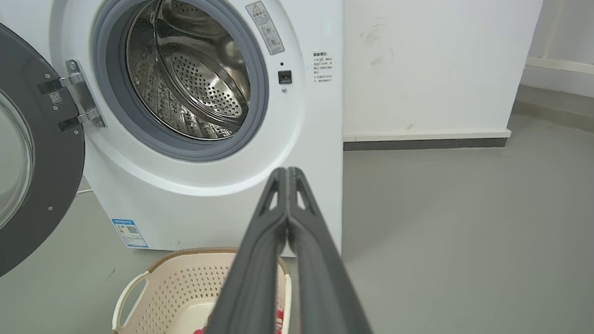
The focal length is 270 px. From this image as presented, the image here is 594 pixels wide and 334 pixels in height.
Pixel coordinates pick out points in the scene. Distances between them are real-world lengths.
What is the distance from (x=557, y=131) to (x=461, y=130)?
1.455 feet

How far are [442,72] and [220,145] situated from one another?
33.04 inches

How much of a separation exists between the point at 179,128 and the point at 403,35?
0.779 meters

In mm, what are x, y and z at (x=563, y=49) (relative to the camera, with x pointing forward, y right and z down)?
(1201, 1212, -531)

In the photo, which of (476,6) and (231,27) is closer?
(231,27)

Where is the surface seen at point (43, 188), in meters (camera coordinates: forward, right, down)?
(0.450, -0.460, 0.040)

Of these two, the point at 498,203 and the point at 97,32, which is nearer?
the point at 97,32

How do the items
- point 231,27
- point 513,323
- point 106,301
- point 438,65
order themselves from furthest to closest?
point 438,65 > point 106,301 > point 513,323 > point 231,27

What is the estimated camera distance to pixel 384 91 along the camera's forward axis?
3.301ft

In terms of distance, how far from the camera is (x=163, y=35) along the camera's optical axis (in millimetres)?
766

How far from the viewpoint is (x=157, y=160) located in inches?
22.67

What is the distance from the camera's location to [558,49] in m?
1.212

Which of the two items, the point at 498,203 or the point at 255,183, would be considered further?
the point at 498,203

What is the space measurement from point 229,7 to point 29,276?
94.6 cm

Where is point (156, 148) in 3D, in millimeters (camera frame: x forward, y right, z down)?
(560, -306, -41)

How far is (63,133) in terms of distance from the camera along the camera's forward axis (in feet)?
1.536

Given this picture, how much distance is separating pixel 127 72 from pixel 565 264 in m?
1.086

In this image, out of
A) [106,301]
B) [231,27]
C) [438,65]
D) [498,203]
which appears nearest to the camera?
[231,27]

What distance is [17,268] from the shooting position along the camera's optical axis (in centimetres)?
74.6

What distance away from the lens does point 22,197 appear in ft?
1.386

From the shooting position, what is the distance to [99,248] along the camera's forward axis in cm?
79.2

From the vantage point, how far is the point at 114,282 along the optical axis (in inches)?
26.87

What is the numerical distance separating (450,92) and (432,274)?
67.1 cm
